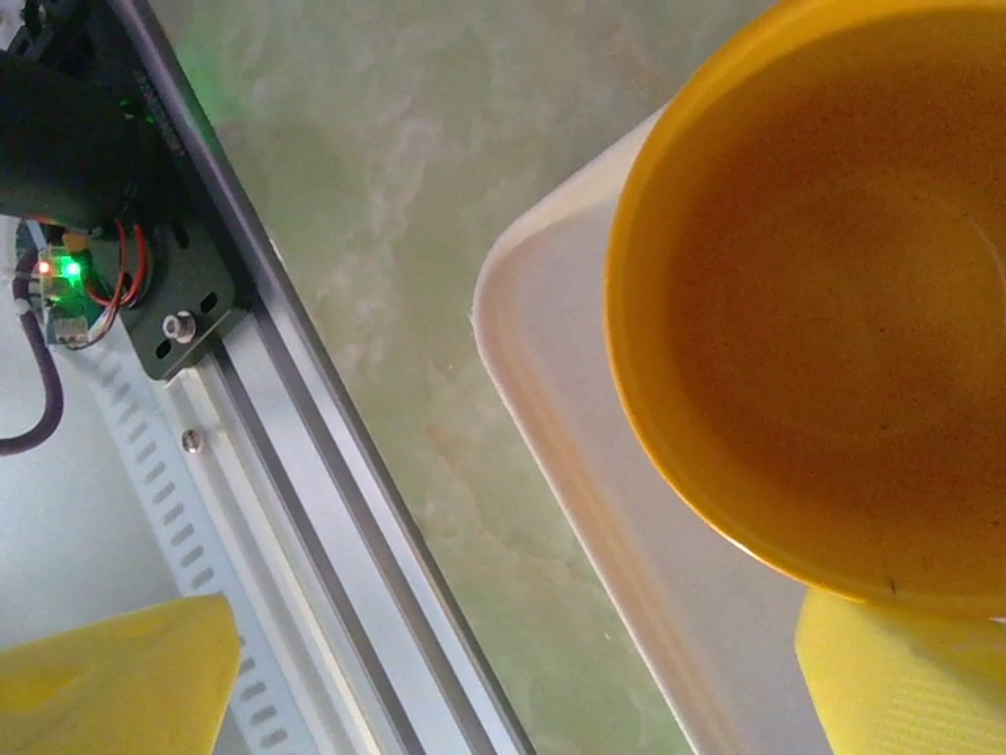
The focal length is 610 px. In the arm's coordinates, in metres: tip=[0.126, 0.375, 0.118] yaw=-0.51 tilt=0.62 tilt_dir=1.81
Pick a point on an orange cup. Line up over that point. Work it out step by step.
Orange cup: at (818, 299)
Spot straight below the gripper: (663, 498)
Gap right in the image: about 0.043 m
Gap up in the image: about 0.055 m
Image right, in the arm's axes = (cos(yaw), sin(yaw)) = (cos(-0.51), sin(-0.51)) = (0.873, -0.488)
Image up, in the arm's axes = (-sin(yaw), cos(yaw)) = (0.488, 0.873)
Move = gap right * image right + gap up * image up = 0.043 * (0.873, -0.488) + 0.055 * (0.488, 0.873) = (0.064, 0.027) m
Target = tip + move = (0.126, 0.375) + (0.064, 0.027) = (0.190, 0.402) m
Distance to move = sqrt(0.064^2 + 0.027^2) = 0.069 m
Lined up before moving (within 0.02 m)? 0.069 >= 0.02, so no
